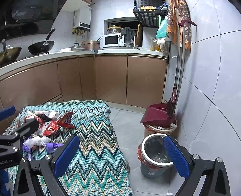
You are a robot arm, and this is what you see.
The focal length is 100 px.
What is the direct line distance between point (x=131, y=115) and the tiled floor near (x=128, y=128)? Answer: I'd say 27.2 centimetres.
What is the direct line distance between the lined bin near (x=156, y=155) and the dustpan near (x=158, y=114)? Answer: I'd say 31.7 centimetres.
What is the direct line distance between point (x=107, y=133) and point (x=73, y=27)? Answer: I'd say 181.5 centimetres.
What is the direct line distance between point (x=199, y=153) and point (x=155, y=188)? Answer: I'd say 41.4 centimetres.
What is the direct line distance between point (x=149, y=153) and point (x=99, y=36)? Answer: I'd say 195.9 centimetres.
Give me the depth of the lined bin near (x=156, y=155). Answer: Its depth is about 62.9 centimetres.
